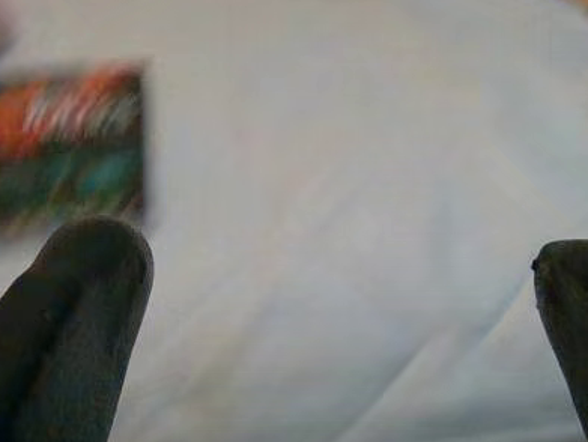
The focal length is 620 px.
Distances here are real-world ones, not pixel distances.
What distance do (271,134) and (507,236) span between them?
185 mm

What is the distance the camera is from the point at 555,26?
0.651 metres

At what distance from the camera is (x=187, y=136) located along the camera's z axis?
0.455m

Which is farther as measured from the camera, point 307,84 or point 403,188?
point 307,84

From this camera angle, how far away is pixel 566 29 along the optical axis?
2.115ft

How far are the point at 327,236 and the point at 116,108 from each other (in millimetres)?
198

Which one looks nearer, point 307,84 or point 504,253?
point 504,253

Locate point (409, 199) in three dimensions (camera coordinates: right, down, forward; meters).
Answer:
(0.078, -0.015, 0.415)

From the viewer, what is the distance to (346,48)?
0.584 meters

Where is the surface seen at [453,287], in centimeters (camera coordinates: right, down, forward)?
(9.5, 4.0, 36.7)

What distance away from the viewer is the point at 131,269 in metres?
0.092

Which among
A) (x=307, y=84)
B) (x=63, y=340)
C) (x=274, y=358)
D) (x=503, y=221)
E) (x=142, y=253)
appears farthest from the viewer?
(x=307, y=84)

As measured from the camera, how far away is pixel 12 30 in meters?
0.562

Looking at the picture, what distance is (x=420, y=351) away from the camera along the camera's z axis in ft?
1.128

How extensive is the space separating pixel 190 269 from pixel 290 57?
0.277 m

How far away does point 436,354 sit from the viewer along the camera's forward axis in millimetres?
344

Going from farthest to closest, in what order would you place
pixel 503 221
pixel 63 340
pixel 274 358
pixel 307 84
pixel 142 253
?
pixel 307 84
pixel 503 221
pixel 274 358
pixel 142 253
pixel 63 340

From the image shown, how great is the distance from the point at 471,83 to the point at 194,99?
24.3 cm

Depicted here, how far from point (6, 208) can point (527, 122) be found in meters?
0.391

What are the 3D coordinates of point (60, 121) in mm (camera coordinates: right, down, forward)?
(-171, -74, 447)

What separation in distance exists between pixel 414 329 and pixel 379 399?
0.044 metres

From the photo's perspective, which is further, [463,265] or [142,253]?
[463,265]

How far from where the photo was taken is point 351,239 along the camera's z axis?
384 mm
